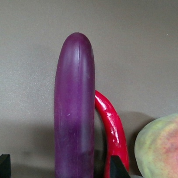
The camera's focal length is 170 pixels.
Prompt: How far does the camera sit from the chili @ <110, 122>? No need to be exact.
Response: 7 inches.

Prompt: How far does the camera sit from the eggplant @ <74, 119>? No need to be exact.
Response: 6 inches.

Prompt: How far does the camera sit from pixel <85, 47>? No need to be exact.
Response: 6 inches.

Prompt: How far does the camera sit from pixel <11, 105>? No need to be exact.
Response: 7 inches.

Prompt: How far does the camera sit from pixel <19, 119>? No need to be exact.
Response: 7 inches.

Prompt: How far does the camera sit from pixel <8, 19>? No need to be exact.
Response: 7 inches.

